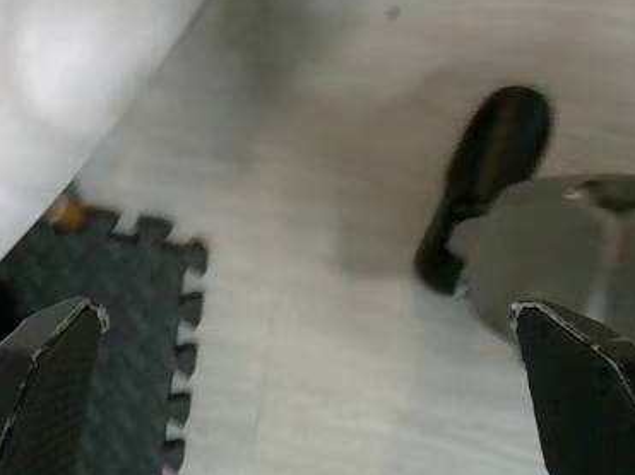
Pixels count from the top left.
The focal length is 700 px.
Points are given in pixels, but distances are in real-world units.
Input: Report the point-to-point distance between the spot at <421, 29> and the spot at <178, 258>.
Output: 29.8 centimeters
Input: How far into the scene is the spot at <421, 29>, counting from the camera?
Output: 60.5 centimeters
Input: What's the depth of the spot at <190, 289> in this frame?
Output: 65.2 centimeters
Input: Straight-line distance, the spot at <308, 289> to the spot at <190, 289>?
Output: 11.1 centimeters
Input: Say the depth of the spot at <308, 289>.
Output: 64.9 centimeters
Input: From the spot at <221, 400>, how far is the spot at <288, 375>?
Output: 7.0 centimeters
